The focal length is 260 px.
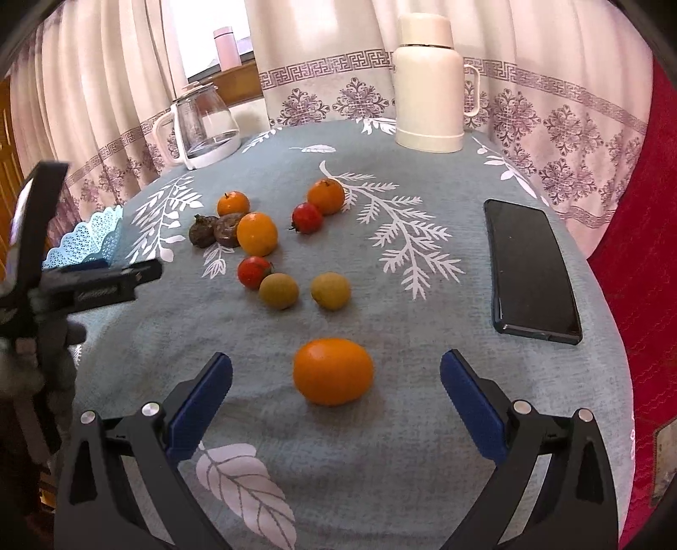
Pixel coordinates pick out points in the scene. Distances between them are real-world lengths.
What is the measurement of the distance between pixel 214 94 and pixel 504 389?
681 mm

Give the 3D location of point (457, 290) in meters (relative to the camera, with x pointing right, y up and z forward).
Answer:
(0.089, -0.008, 0.176)

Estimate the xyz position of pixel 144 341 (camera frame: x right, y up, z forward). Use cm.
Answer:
(-16.7, -5.4, 17.7)

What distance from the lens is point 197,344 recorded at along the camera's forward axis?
0.17 metres

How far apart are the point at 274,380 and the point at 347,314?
6.5 centimetres

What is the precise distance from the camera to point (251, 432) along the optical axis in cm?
12.2

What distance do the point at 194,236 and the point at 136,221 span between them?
0.24m

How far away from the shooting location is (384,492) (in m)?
0.09

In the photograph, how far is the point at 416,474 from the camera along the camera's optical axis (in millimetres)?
95

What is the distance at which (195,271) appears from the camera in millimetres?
235

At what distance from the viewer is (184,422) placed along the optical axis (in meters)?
0.06

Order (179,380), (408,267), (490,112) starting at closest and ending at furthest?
1. (179,380)
2. (408,267)
3. (490,112)

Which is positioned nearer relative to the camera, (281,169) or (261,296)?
(261,296)

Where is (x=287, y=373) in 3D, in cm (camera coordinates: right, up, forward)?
(-2.9, -5.7, 14.8)

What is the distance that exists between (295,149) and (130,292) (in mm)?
396

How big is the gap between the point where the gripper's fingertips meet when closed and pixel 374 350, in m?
0.03

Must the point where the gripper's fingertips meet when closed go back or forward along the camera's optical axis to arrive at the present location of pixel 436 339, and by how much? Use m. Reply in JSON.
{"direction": "forward", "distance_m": 0.022}

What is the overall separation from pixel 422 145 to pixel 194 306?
390 mm

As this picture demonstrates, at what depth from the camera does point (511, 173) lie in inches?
11.02

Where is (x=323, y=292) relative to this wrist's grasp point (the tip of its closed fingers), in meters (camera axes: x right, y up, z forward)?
(-0.009, 0.027, 0.043)

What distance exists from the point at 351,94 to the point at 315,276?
568mm

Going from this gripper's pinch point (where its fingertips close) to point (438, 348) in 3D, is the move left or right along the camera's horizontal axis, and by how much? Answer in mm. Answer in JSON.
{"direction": "right", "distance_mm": 62}

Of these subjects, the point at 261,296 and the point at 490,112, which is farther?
the point at 490,112

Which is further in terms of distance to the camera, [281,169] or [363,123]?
[363,123]

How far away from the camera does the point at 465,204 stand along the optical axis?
0.816 feet

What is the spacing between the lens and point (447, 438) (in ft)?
0.35

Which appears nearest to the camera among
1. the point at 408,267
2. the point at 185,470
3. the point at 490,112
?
the point at 185,470
